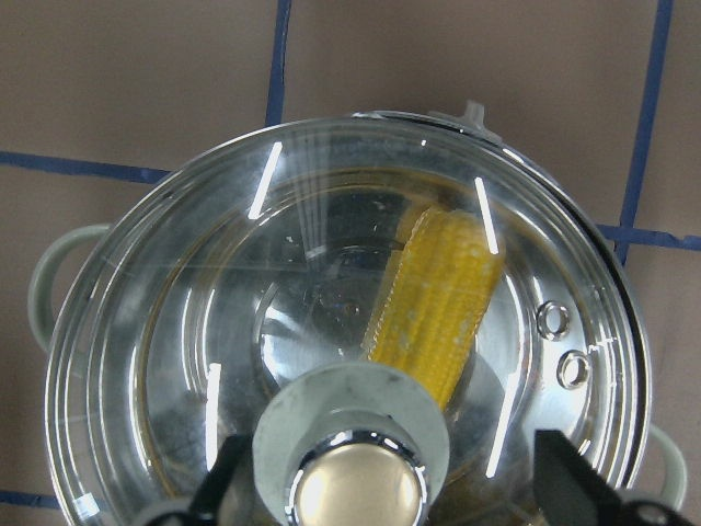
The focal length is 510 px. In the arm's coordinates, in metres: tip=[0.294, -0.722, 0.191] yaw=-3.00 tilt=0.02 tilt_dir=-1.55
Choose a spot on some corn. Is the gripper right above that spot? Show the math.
Corn: pixel (446, 271)
Spot straight below the gripper: (391, 449)
Gap right in the picture: about 0.034 m
Gap up in the picture: about 0.049 m
Picture right, in the arm's axes = (cos(yaw), sin(yaw)) = (cos(-3.00), sin(-3.00)) = (-0.990, -0.141)
Picture up, in the arm's axes = (-sin(yaw), cos(yaw)) = (0.141, -0.990)
Move = gap right * picture right + gap up * picture up = 0.034 * (-0.990, -0.141) + 0.049 * (0.141, -0.990) = (-0.027, -0.053) m
Target = tip + move = (0.294, -0.722) + (-0.027, -0.053) = (0.267, -0.775) m
Distance to move = sqrt((-0.027)^2 + (-0.053)^2) = 0.059 m
Lined up (within 0.02 m)? 0.059 >= 0.02, so no
